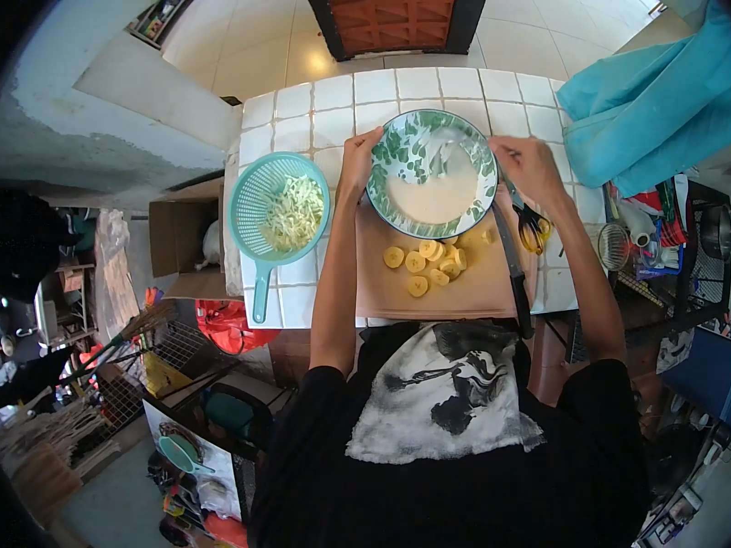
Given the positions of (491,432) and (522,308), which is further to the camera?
(522,308)

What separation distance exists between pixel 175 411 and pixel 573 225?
1.540 m

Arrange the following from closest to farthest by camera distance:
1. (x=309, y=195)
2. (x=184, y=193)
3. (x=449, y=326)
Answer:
(x=449, y=326) → (x=309, y=195) → (x=184, y=193)

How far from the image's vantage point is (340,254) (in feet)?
1.326

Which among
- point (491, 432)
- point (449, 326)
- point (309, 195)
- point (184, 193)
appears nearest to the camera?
point (491, 432)

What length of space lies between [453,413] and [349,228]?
0.957 ft

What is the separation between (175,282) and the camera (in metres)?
0.710

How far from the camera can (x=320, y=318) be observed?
0.389 meters

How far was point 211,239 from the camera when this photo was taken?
84.1cm

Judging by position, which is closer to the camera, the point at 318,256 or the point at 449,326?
the point at 449,326

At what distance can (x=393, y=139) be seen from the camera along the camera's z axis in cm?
42.2

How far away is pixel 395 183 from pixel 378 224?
0.074 meters

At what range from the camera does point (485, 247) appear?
1.456 feet

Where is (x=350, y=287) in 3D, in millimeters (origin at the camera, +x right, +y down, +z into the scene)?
(-22, 20, 414)

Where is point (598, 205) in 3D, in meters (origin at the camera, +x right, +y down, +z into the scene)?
(0.455, -0.140, 0.398)

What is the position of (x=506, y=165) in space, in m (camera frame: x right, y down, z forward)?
(0.191, -0.151, 0.329)

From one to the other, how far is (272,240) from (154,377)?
1691 mm

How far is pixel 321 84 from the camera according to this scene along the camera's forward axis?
0.457 metres

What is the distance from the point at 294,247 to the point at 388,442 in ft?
1.115

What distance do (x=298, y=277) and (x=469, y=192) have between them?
332 millimetres

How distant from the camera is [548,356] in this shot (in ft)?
3.031

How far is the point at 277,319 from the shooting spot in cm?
51.8
